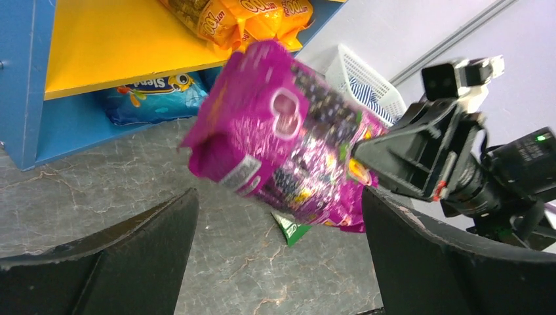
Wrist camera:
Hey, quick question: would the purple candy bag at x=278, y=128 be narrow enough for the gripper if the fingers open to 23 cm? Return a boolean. true
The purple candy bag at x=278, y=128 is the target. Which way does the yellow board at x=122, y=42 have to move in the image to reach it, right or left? right
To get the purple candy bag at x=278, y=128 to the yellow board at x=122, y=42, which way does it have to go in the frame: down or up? up
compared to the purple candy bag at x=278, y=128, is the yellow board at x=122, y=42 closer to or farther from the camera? farther
